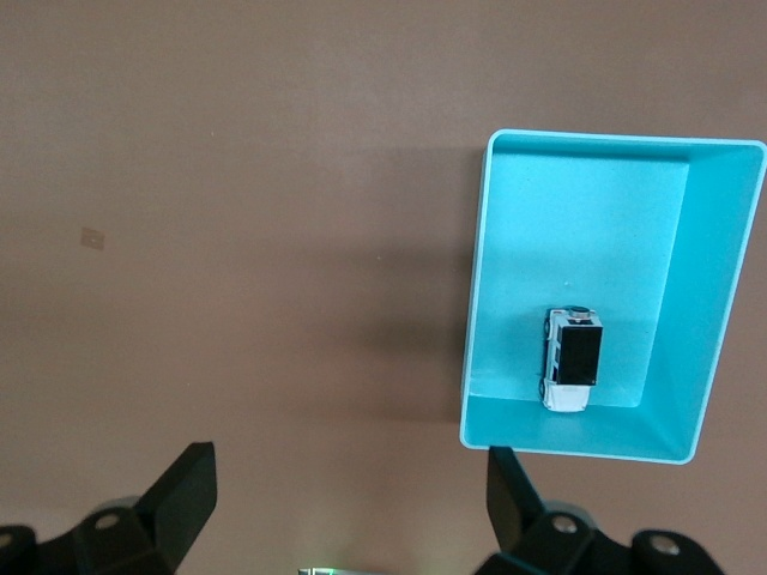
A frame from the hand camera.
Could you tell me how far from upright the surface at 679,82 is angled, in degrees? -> 90 deg
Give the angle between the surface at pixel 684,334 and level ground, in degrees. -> 87 deg
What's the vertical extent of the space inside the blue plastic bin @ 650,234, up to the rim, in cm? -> 9.7 centimeters
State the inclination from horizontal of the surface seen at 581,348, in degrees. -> 1 deg
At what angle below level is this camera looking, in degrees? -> 76 deg
